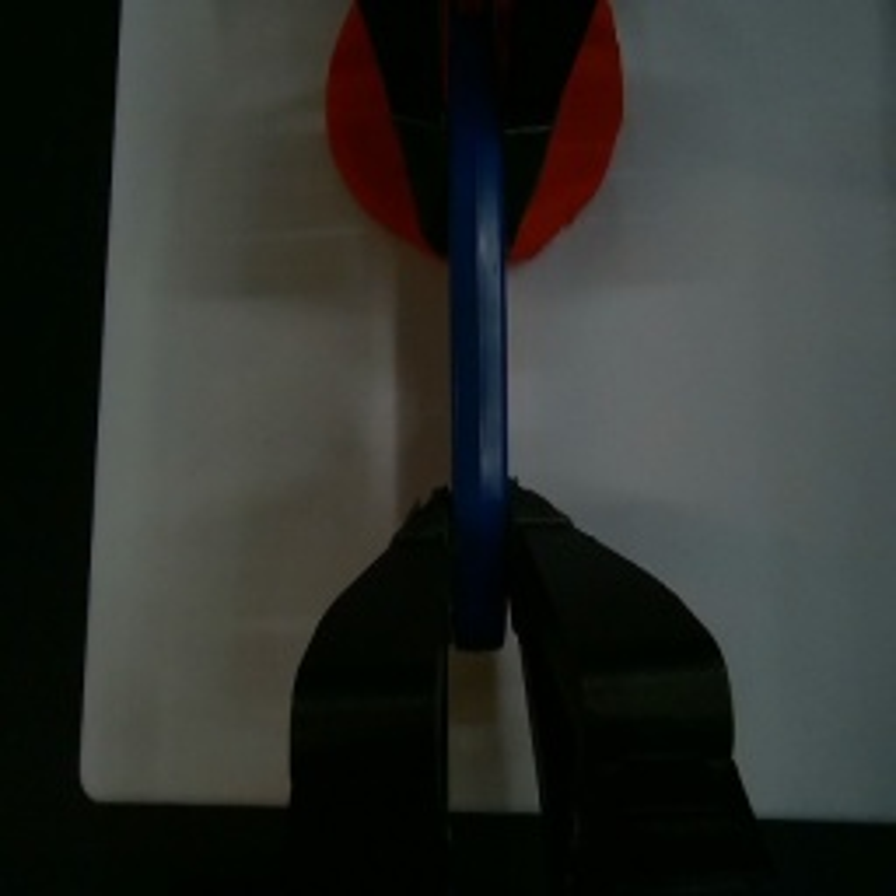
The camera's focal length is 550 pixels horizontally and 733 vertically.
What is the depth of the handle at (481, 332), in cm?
12.7
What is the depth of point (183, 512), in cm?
16.9
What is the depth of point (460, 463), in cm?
12.2
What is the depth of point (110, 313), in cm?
18.0
